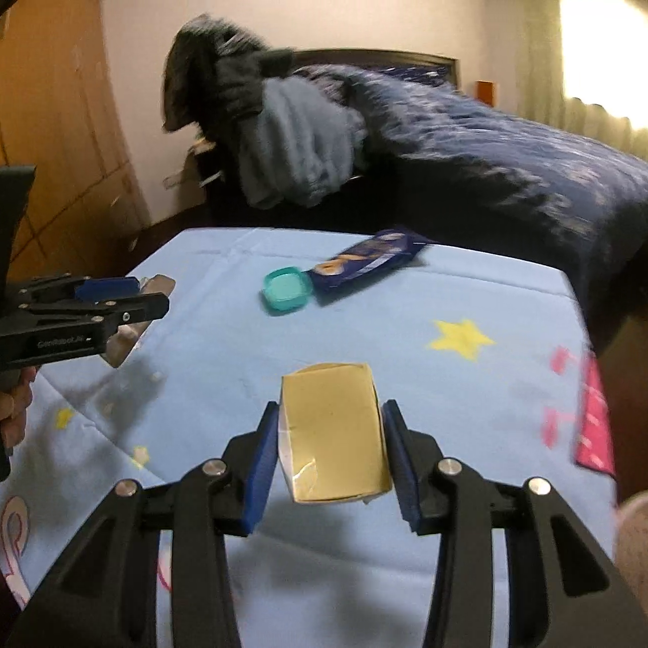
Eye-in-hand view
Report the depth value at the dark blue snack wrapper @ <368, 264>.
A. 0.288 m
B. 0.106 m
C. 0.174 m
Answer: A
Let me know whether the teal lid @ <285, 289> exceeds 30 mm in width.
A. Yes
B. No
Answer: A
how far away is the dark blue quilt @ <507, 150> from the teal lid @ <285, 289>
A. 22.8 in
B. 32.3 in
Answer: A
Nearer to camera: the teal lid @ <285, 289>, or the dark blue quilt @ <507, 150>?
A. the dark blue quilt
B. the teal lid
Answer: B
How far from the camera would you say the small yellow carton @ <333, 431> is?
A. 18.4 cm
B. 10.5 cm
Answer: B
